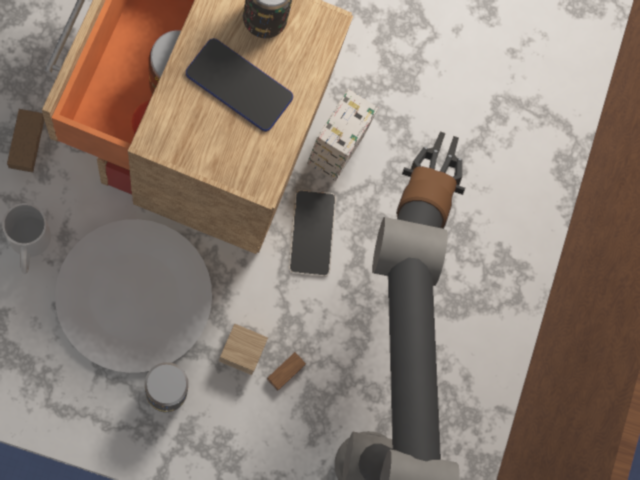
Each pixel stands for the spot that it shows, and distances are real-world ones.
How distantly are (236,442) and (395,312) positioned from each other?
515 millimetres

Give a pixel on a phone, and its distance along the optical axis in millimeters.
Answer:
[312, 233], 2251 millimeters

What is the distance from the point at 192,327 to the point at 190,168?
1.176 ft

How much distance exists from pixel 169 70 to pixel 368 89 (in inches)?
18.64

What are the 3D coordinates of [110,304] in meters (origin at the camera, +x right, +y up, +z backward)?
(-0.335, -0.103, -2.195)

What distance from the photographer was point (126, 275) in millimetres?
2208

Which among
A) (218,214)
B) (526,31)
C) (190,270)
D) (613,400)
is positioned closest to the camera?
(613,400)

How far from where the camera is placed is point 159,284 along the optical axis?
2210 millimetres

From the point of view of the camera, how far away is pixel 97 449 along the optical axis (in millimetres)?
2150

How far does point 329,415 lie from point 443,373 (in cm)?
20.0

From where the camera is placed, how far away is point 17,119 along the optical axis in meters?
2.213

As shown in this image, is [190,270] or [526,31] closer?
[190,270]

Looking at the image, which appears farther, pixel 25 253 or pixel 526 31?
pixel 526 31

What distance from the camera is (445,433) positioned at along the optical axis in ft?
7.271

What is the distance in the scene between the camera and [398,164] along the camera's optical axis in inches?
90.58

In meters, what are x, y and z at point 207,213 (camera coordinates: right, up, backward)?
(-0.172, 0.040, -2.099)

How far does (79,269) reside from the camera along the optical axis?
219.4 centimetres

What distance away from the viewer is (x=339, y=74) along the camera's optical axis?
7.617 feet
